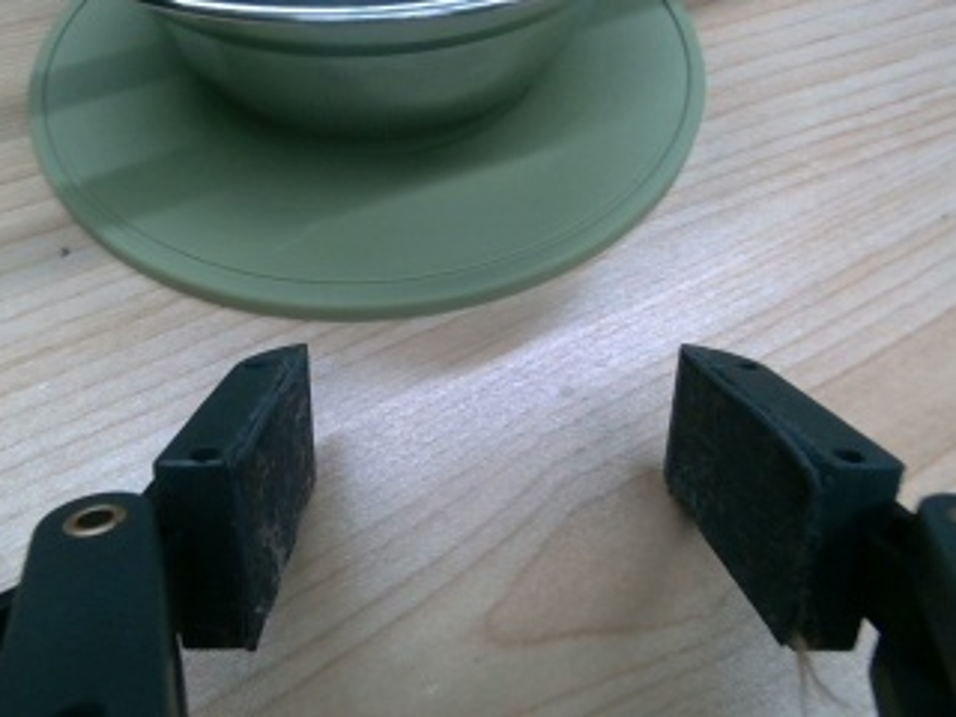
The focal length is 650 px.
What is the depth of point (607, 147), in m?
0.140
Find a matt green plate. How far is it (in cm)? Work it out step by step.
Pixel: (243, 225)
Opposite edges: (43, 159), (682, 159)
Apparent span = 682 − 43 = 639 px
Real span ≈ 13.8 cm
Distance from the camera = focal length × real span / apparent span = 650 × 13.8 / 639 = 14.0 cm
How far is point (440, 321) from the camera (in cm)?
12.3
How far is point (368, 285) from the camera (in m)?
0.123
